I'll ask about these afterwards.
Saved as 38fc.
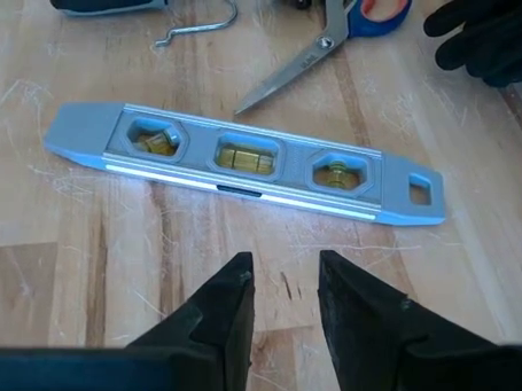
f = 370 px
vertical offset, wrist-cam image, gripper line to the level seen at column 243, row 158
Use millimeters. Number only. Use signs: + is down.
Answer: -5
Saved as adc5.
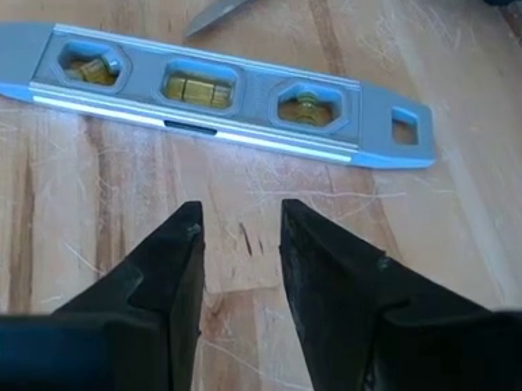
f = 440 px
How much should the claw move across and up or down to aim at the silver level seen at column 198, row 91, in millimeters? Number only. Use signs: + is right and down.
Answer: -12, -5
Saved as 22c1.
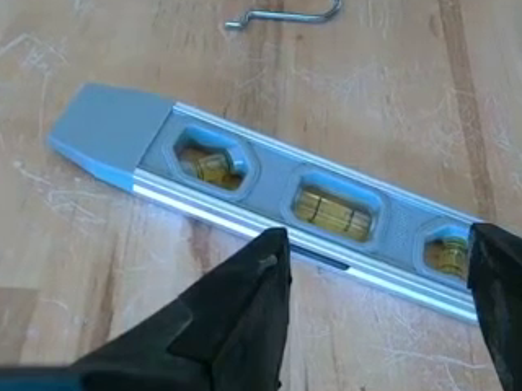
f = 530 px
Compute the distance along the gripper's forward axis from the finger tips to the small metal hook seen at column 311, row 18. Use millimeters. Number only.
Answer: 199
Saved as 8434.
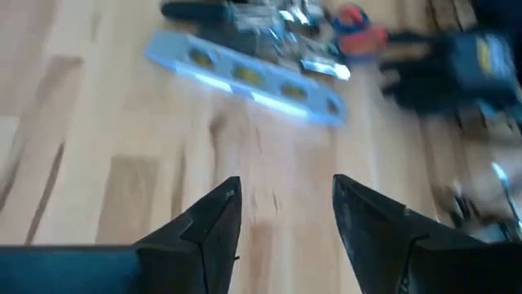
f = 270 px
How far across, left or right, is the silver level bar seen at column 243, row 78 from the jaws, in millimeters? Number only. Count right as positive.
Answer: -28
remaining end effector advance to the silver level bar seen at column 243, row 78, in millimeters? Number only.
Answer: 199
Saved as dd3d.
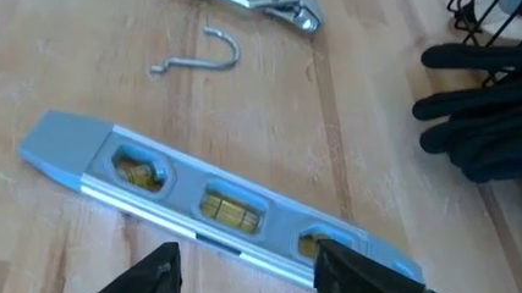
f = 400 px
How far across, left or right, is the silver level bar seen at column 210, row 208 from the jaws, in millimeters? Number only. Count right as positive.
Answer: -10
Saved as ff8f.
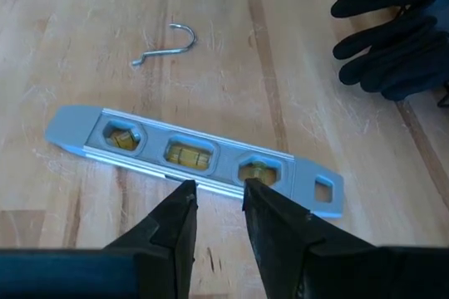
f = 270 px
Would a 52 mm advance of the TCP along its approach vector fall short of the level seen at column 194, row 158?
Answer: yes
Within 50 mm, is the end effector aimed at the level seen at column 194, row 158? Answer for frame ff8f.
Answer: yes
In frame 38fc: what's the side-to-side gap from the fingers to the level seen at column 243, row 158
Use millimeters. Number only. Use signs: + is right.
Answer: -15
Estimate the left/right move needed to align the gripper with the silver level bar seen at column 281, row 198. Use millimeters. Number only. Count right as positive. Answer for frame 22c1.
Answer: -29
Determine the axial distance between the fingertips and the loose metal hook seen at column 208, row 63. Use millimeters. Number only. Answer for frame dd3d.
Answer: 199
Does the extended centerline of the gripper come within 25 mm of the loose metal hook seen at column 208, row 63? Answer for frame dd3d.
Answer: no
